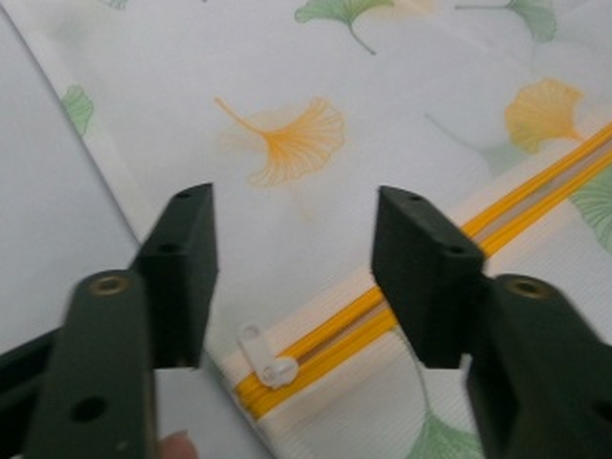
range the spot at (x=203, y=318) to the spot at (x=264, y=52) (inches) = 6.4
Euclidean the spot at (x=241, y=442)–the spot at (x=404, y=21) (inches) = 8.8
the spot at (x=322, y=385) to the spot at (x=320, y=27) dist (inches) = 7.2
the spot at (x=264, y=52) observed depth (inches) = 8.2
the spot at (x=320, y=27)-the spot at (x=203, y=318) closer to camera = spot at (x=203, y=318)
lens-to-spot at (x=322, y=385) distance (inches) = 5.2
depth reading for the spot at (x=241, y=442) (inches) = 4.8
